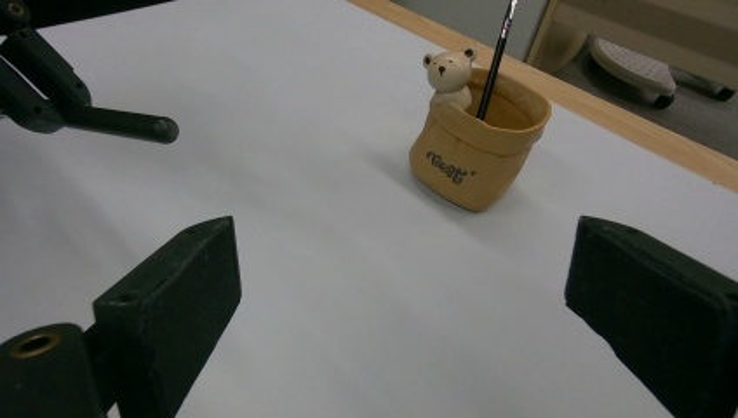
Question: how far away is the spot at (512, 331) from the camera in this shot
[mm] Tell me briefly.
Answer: The depth is 224 millimetres.

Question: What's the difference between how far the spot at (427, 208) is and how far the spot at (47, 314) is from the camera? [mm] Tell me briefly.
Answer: 76 millimetres, approximately.

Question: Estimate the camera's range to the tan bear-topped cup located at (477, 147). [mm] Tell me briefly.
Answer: It's roughly 242 millimetres from the lens.

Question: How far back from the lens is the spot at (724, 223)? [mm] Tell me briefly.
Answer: 299 millimetres from the camera.

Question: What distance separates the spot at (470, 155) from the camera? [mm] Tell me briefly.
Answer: About 250 millimetres.

